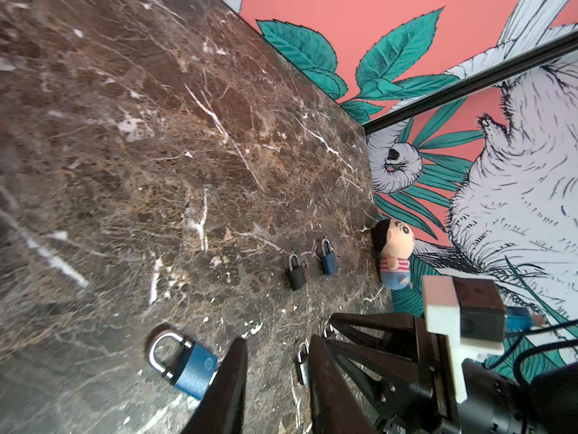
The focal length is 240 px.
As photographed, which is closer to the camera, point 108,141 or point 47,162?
point 47,162

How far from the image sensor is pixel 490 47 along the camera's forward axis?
60.8 centimetres

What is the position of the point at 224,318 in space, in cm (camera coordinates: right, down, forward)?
(-7.6, 11.0, 28.3)

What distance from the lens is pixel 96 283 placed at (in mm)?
193

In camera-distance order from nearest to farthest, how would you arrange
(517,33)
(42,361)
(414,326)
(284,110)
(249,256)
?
(42,361)
(414,326)
(249,256)
(284,110)
(517,33)

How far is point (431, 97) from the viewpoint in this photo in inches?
29.77

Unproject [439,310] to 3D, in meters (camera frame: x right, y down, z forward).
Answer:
(0.106, 0.062, 0.182)

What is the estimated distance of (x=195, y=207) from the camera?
0.28 meters

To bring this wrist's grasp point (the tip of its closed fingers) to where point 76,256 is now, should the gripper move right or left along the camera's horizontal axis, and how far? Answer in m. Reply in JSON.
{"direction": "left", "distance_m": 0.163}

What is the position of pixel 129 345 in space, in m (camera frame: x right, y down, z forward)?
(-0.138, 0.104, 0.204)

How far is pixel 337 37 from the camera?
520mm

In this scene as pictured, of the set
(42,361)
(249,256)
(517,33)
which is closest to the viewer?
(42,361)

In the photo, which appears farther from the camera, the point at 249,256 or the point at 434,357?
the point at 249,256

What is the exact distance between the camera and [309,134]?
521 millimetres

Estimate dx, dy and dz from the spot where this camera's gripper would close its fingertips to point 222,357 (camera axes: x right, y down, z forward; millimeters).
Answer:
(-69, 98, 178)

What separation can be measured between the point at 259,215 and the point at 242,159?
0.08m

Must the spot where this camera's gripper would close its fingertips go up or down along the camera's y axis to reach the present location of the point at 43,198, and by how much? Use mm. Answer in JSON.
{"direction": "up", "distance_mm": 61}

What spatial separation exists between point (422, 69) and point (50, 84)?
0.76 m

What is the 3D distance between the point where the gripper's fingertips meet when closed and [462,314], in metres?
0.15

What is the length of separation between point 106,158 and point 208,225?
0.12 m

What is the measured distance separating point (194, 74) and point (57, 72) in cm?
14.5

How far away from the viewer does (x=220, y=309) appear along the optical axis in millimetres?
280

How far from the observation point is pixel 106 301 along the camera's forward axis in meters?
0.20

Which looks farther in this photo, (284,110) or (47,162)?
(284,110)

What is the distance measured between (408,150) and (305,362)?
69.9 centimetres

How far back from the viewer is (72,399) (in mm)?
171

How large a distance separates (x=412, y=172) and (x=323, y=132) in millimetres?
390
